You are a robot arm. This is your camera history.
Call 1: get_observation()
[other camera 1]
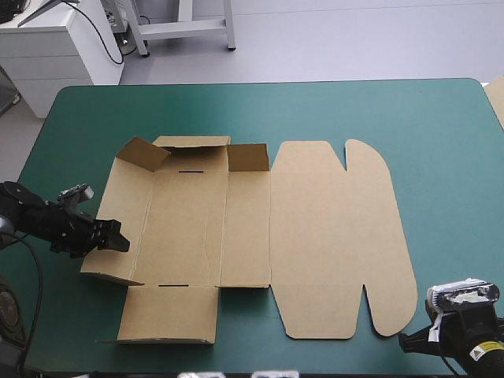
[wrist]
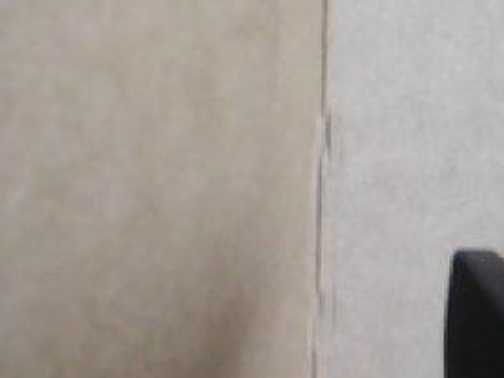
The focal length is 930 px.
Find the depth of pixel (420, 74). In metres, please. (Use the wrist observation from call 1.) 0.17 m.
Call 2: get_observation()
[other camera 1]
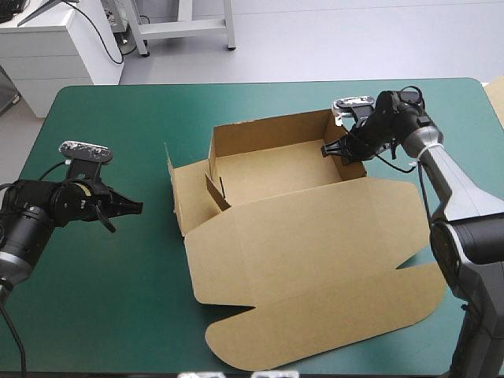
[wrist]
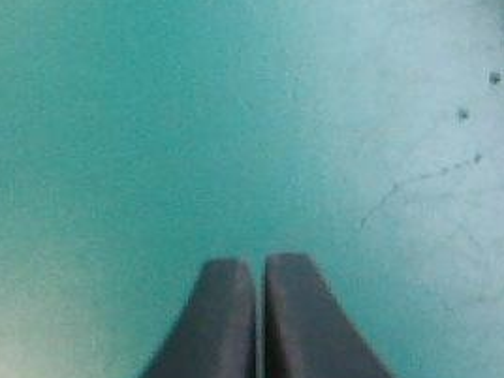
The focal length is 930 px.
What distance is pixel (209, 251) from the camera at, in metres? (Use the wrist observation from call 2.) 0.27 m.
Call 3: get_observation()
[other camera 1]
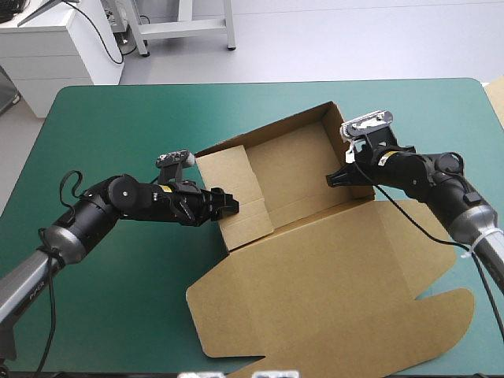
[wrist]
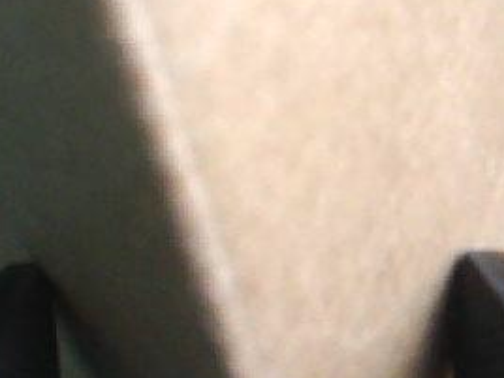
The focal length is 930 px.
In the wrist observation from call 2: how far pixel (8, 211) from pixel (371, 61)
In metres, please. 0.12 m.
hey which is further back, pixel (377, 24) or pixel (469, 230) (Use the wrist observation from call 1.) Pixel (469, 230).
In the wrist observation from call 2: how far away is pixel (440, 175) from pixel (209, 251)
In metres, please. 0.07 m.
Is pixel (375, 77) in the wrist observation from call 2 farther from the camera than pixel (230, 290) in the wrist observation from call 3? Yes.
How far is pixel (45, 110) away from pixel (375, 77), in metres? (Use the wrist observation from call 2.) 0.10 m.
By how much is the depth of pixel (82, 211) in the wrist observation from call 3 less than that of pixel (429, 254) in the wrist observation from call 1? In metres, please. 0.10 m.
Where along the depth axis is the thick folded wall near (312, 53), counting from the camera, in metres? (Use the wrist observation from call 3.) 0.08 m.
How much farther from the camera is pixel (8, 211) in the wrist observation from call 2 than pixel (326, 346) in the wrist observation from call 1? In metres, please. 0.09 m.
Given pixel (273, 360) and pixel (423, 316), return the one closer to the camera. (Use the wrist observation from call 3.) Pixel (273, 360).
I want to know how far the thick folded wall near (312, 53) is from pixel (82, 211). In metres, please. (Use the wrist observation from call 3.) 0.03 m.
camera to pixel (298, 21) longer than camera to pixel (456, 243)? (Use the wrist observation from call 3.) No.
